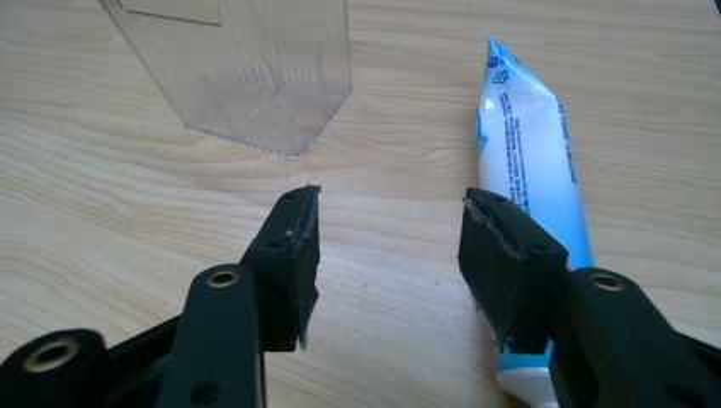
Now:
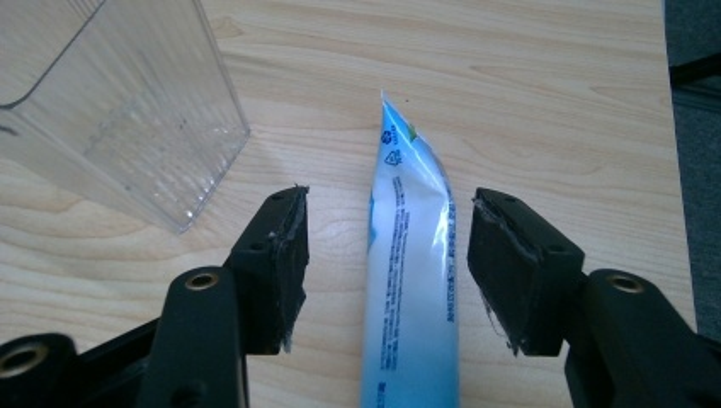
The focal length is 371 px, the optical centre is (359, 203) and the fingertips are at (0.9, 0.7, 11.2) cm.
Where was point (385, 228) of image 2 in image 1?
[496, 132]
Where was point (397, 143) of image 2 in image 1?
[504, 65]
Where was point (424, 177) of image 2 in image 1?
[530, 88]
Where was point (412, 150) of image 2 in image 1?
[517, 70]
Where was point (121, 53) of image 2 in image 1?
out of view
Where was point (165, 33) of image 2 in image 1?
out of view
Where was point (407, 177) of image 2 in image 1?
[514, 90]
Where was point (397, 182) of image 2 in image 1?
[503, 98]
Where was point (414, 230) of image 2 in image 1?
[526, 127]
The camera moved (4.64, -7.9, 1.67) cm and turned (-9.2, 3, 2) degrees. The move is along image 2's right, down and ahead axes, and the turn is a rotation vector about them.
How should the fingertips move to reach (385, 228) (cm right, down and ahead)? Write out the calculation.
In image 1: (496, 132)
Lens distortion: small
Without the rotation = (496, 132) rotated by (9.2, -3, -2) degrees = (476, 65)
Parallax in y = 65 − 228 = -163 px
Pixels from centre = 65 − 203 = -138 px
Depth = (focal length × move down − pixels from centre × move ahead) ÷ parallax = (371 × (-7.9) − (-138) × 1.67) ÷ (-163) = (-2930.9 − (-230.46)) ÷ (-163) = -2700.44 ÷ (-163) = 16.6 cm
Right of the camera = (x − centre x) × depth ÷ focal length = (385 − 359) × 16.6 ÷ 371 = 1.2 cm
Down from the camera = (y − centre y) × depth ÷ focal length = (228 − 203) × 16.6 ÷ 371 = 1.1 cm
From the fingertips = (right, down, depth) − fingertips = (1.2, 1.1, 16.6) − (0.9, 0.7, 11.2) = (0.3, 0.4, 5.4) cm
Would closing now pinch that exact spot? no
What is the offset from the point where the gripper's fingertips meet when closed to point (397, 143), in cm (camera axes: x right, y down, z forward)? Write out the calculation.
In image 1: (504, 65)
Lens distortion: small
Without the rotation = (504, 65) rotated by (9.2, -3, -2) degrees = (486, -9)
Parallax in y = -9 − 143 = -152 px
Pixels from centre = -9 − 203 = -212 px
Depth = (focal length × move down − pixels from centre × move ahead) ÷ parallax = (371 × (-7.9) − (-212) × 1.67) ÷ (-152) = (-2930.9 − (-354.04)) ÷ (-152) = -2576.86 ÷ (-152) = 17.0 cm
Right of the camera = (x − centre x) × depth ÷ focal length = (397 − 359) × 17.0 ÷ 371 = 1.7 cm
Down from the camera = (y − centre y) × depth ÷ focal length = (143 − 203) × 17.0 ÷ 371 = -2.7 cm
From the fingertips = (right, down, depth) − fingertips = (1.7, -2.7, 17.0) − (0.9, 0.7, 11.2) = (0.8, -3.4, 5.8) cm
Would closing now pinch that exact spot? no
